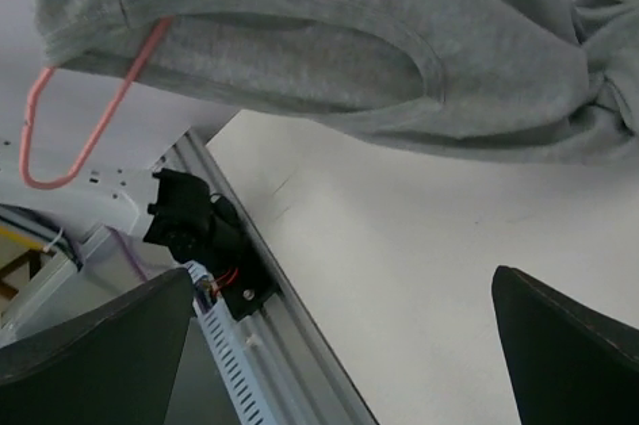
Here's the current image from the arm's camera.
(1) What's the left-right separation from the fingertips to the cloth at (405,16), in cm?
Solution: right: 3.5 cm
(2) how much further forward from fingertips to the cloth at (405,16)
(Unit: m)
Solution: 0.191 m
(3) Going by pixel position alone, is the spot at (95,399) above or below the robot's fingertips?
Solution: below
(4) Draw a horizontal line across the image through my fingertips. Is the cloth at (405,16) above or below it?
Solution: above
